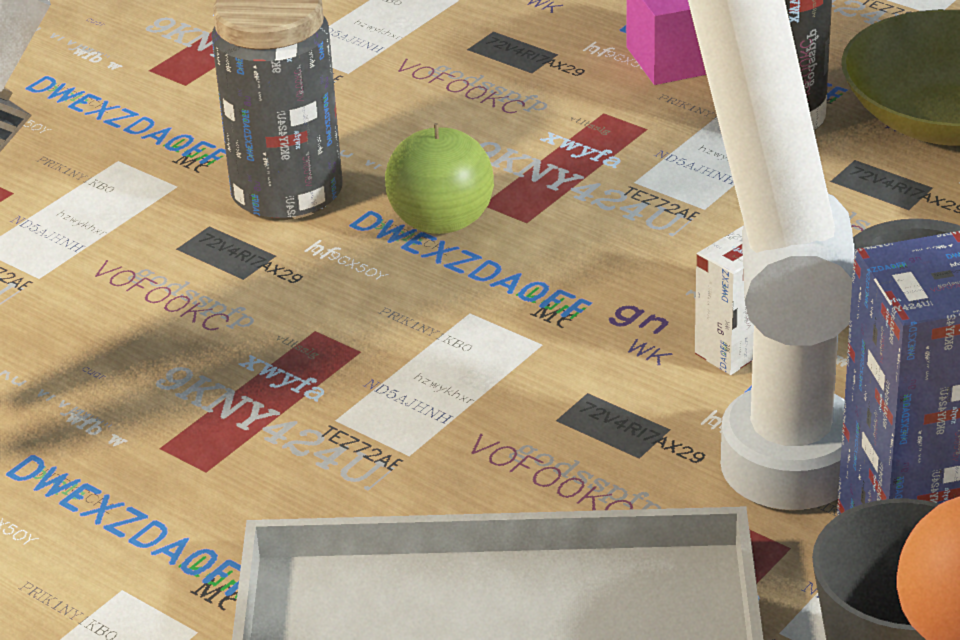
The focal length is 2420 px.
Camera-to-cube at (664, 39) range? Tell me briefly.

About 1.63 m from the camera.

How far off is the jar at (277, 105) from whoever took this picture? Tell me briefly.

Close to 1.47 m.

Estimate how far from the lens pixel (886, 445) is. Tell me briefly.

1.19 m.

What's the range from the camera to pixel (841, 389)? Tell me briefly.

1.37 m from the camera.

Depth reading at pixel (228, 130)? Tell me briefly.

Depth: 1.50 m.

Judging from the image, how far is pixel (841, 389) from pixel (404, 623)? Tell me briefly.

Best guess: 0.31 m.

